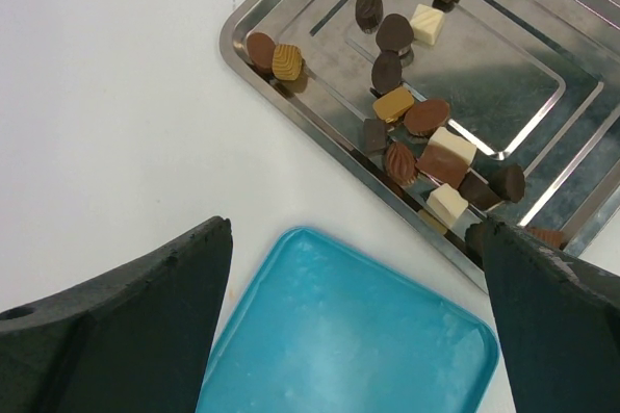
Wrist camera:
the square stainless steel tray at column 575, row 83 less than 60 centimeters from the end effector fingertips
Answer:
Yep
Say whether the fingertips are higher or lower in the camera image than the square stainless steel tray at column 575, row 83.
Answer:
Lower
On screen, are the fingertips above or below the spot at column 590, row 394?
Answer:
Above
